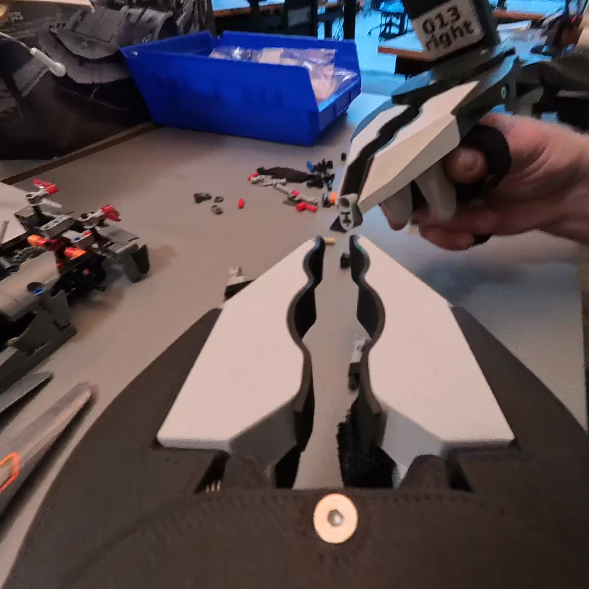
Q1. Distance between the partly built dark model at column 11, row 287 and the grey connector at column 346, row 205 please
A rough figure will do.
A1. 207 millimetres

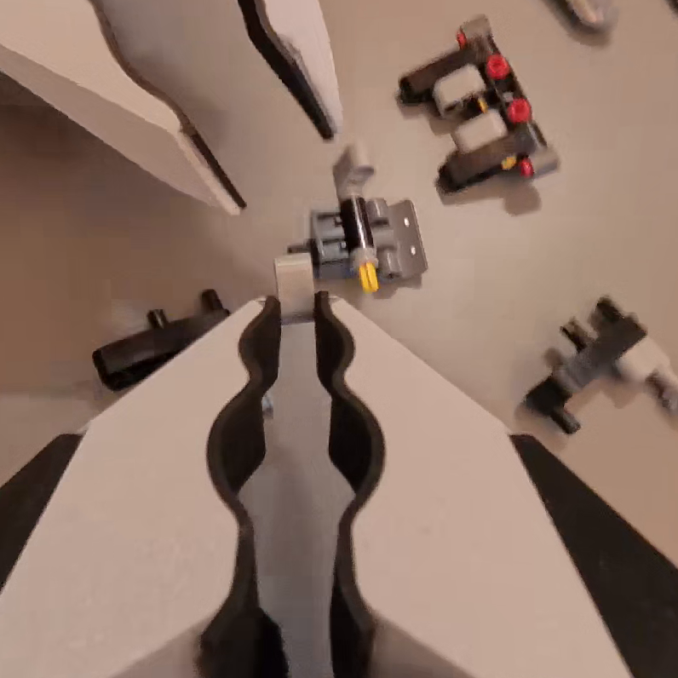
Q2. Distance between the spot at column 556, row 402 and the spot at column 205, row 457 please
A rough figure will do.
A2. 120 millimetres

